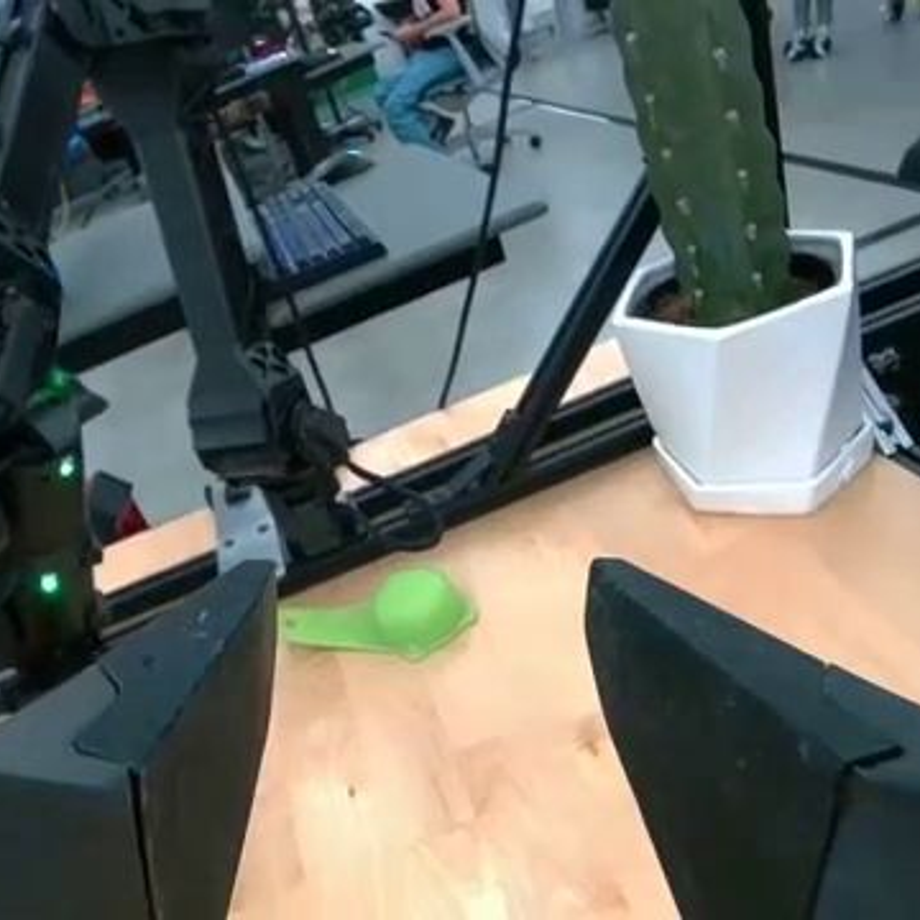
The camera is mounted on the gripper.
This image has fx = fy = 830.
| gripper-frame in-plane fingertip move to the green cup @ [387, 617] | right by 9 mm and down by 215 mm |
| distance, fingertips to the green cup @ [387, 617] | 428 mm |
